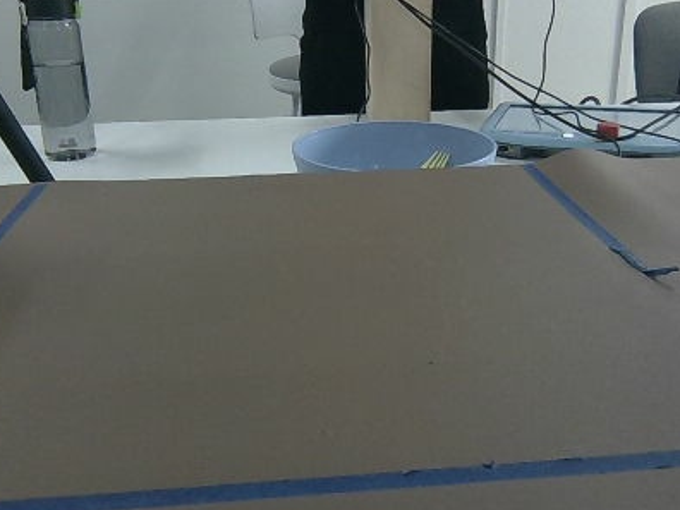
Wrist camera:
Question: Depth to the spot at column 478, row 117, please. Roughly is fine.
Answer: 1.28 meters

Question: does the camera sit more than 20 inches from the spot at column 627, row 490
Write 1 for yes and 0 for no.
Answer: 0

